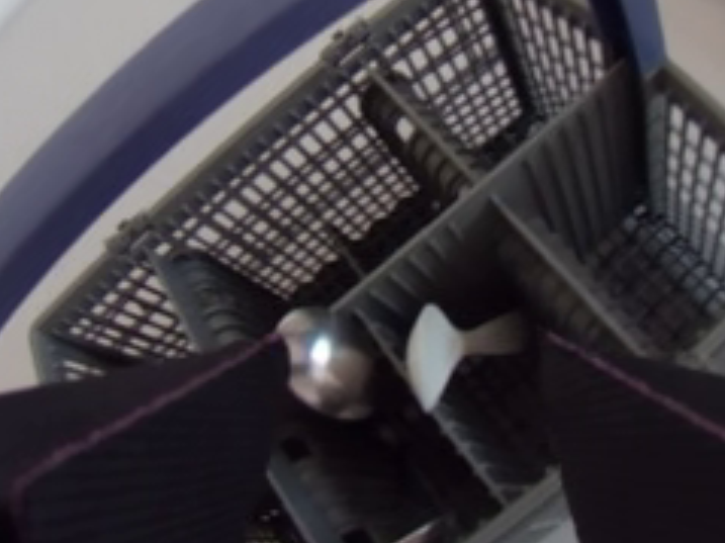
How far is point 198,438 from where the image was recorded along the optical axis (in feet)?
0.261

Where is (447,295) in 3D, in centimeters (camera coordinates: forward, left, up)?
(21.3, -2.6, -0.8)

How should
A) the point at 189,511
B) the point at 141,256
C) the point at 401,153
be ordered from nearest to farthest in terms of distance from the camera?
the point at 189,511 → the point at 141,256 → the point at 401,153

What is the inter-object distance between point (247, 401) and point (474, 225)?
115mm

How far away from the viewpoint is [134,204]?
40.0 centimetres

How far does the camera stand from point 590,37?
0.646 ft

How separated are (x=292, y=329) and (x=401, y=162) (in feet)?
0.382

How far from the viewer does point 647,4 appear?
147 millimetres

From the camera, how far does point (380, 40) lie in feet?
0.729

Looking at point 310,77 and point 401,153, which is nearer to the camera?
point 310,77

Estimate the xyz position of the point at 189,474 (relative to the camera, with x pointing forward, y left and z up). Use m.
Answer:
(0.078, 0.020, -0.024)

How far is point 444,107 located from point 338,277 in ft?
0.285

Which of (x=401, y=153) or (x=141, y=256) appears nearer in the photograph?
(x=141, y=256)

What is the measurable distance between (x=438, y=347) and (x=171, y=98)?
0.107 m

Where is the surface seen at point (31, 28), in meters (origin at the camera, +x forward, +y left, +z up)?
(0.524, 0.293, 0.201)

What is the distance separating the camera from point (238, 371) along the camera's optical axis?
0.090 m

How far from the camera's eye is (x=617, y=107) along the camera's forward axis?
0.189m

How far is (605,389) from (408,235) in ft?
0.717

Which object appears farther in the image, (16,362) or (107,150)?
(16,362)

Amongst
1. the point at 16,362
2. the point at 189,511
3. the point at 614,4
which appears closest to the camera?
the point at 189,511

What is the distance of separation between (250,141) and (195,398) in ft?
0.526

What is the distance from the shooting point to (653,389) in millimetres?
71

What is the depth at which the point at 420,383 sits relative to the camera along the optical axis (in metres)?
0.172
